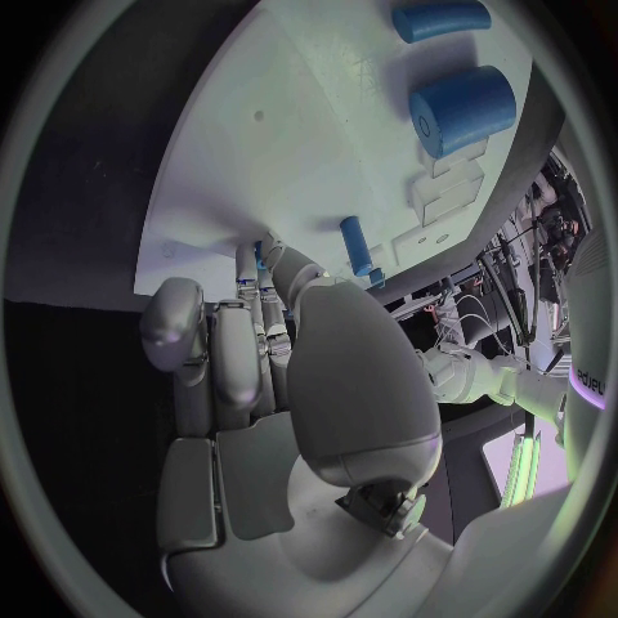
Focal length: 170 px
distance from camera to the point at (229, 234)	11.4 cm
measured depth of the point at (394, 249)	22.0 cm
far object the point at (345, 139) vs the point at (399, 195)	the point at (399, 195)
